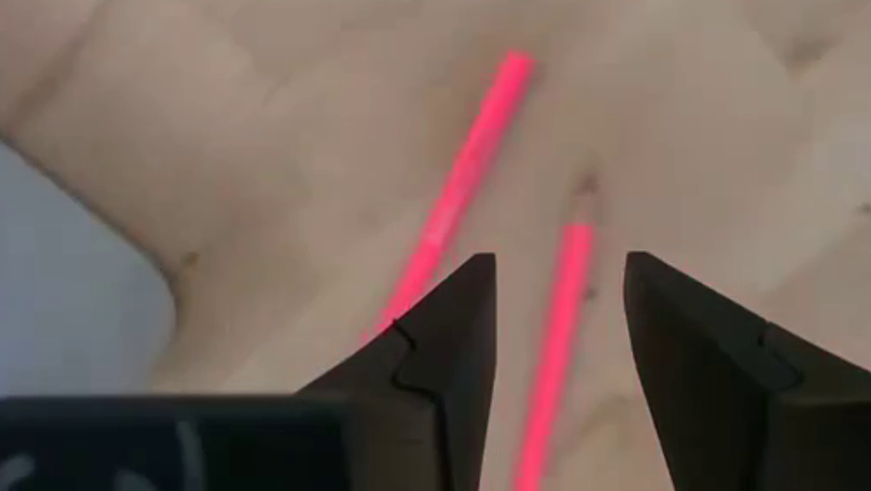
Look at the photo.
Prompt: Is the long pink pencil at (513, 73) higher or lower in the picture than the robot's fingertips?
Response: higher

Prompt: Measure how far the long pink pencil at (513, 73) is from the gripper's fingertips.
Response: 67 mm

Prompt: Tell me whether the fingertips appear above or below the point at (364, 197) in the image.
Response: below

